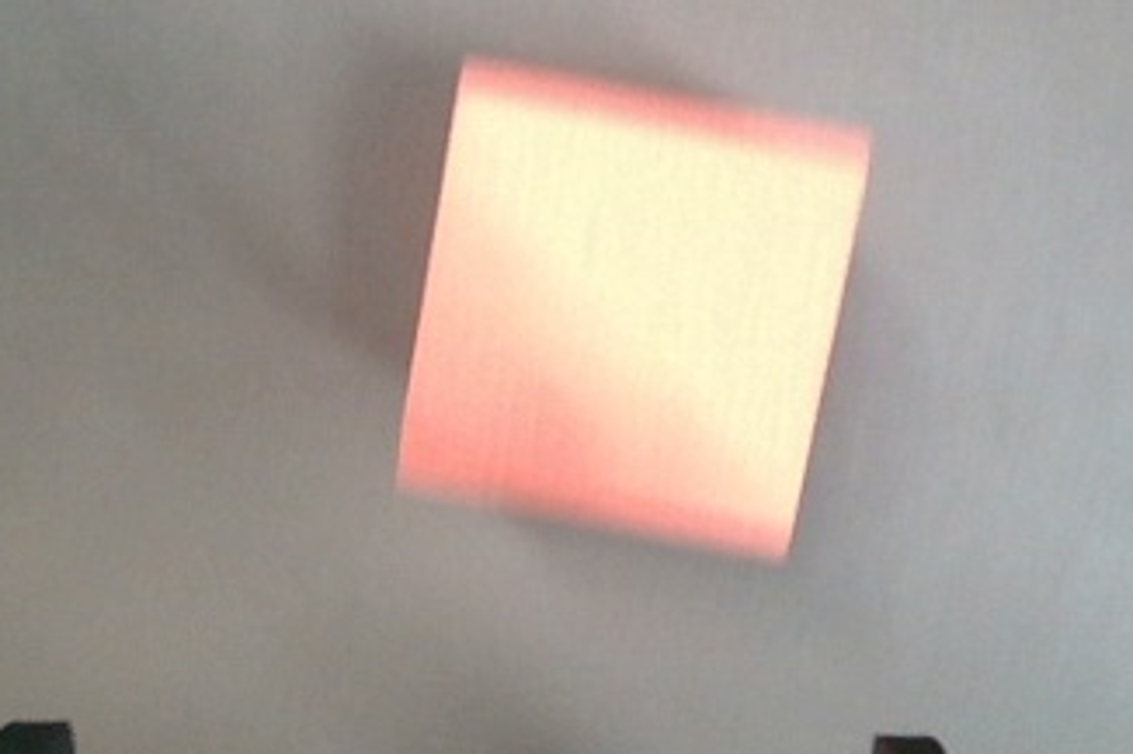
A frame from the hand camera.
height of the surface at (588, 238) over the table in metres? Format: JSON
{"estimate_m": 0.062}
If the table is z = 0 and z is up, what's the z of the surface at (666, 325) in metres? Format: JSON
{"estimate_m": 0.062}
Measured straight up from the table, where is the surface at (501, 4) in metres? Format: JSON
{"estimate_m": 0.000}
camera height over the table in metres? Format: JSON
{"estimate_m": 0.251}
